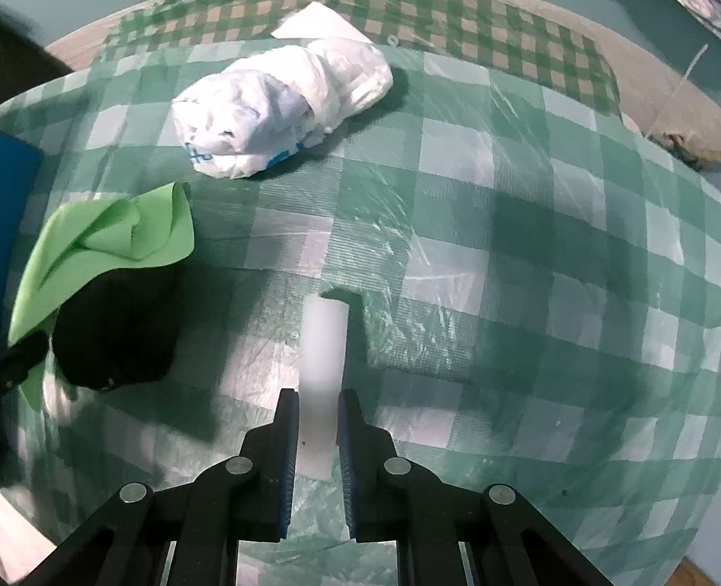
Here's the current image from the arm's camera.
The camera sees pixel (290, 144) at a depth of 13.1 centimeters.
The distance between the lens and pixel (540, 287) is 14.4 centimeters.
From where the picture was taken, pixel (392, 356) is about 14.5 centimeters away.
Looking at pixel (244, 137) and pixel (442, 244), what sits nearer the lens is pixel (244, 137).
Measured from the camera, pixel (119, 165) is 15.5 centimeters away.
